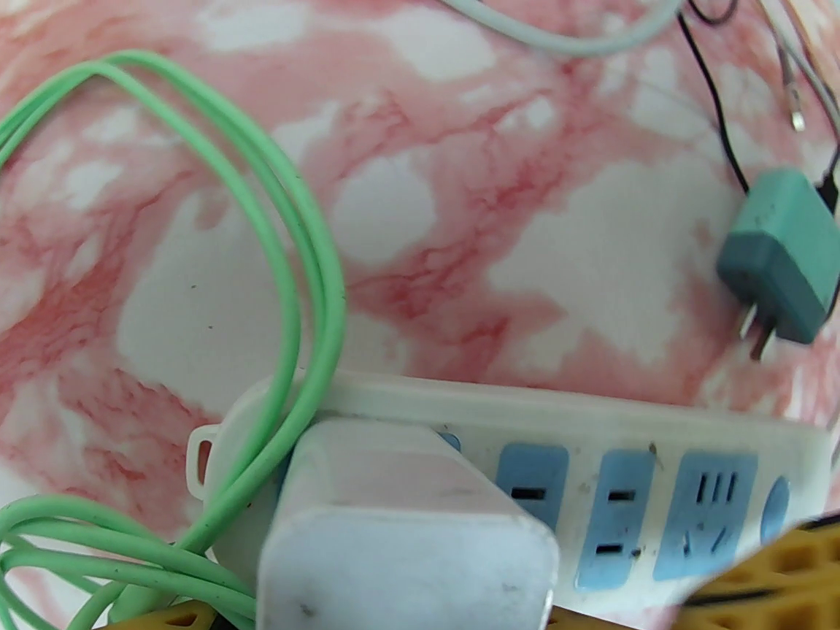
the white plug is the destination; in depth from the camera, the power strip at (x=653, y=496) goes closer
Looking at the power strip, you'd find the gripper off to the left in this shot.
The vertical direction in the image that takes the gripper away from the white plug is down.
